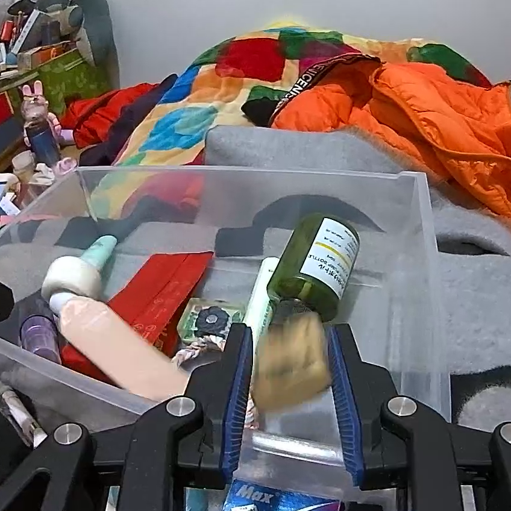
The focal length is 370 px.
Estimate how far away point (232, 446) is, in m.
0.070
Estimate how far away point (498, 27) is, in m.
1.246
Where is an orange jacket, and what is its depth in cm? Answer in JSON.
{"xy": [461, 131], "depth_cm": 38.3}
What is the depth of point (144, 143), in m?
0.636
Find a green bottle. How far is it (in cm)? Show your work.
Location: (317, 259)
Opposite edges: (283, 251), (348, 277)
Size in pixels = √((348 - 283)² + (277 - 251)²) = 70 px
Real size ≈ 3.9 cm
Distance from the camera = focal length · real size / size in pixels = 370 · 3.9 / 70 = 20.6 cm
